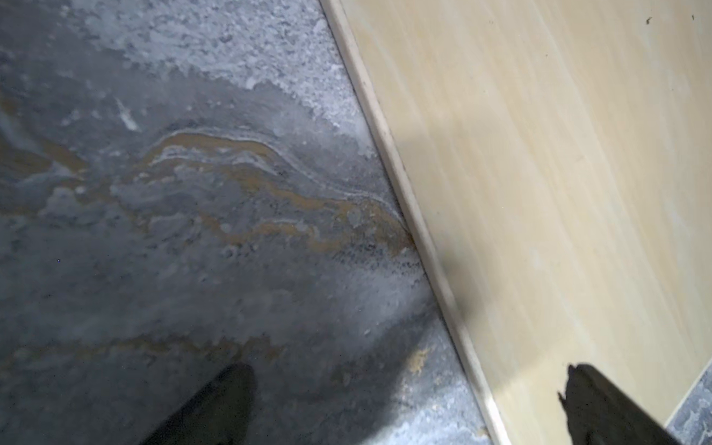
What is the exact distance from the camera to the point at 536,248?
0.137 meters

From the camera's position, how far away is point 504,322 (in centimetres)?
13.2

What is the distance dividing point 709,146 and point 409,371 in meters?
0.213

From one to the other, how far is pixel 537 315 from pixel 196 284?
11.8 cm

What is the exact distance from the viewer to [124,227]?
0.323 feet

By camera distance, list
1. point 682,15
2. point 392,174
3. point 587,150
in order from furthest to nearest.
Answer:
point 682,15 → point 587,150 → point 392,174

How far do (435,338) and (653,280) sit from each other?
123 mm

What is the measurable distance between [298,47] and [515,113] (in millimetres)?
85

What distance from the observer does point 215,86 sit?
0.340 ft

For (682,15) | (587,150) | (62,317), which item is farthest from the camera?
(682,15)

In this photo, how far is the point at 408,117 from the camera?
117 millimetres

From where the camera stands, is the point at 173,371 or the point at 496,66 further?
the point at 496,66

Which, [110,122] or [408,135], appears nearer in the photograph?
[110,122]

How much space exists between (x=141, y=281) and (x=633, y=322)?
190 mm

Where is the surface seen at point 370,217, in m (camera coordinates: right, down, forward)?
(0.005, -0.002, 0.117)

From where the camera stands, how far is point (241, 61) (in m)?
0.105

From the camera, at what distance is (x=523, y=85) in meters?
0.136

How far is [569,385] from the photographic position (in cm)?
9.1

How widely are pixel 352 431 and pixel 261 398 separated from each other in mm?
29

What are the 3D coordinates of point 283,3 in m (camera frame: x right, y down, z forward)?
(-0.021, -0.062, 0.109)

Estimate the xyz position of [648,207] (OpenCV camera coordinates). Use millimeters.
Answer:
(146, -6, 160)

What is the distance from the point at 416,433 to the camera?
0.122 meters

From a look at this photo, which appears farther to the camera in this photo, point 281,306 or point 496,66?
point 496,66
